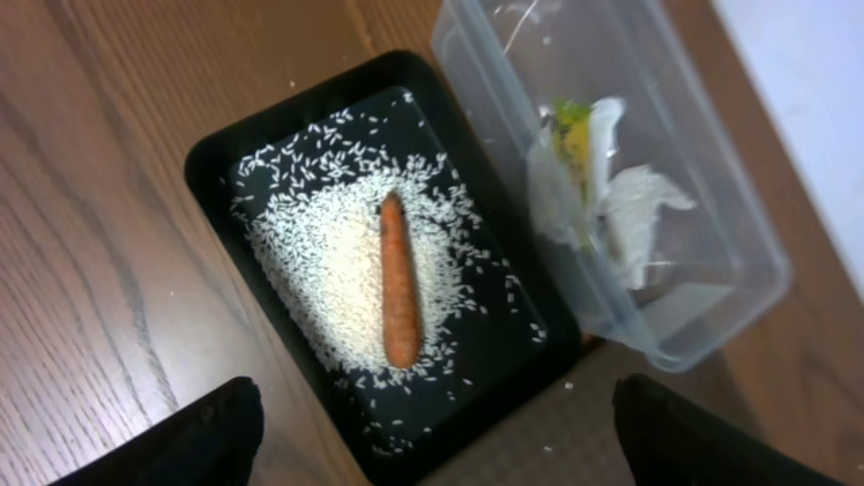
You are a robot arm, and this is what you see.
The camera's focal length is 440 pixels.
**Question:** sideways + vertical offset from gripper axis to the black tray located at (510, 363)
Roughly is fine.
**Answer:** Right: 62 mm; down: 175 mm

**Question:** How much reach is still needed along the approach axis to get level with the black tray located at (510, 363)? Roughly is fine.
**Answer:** ~210 mm

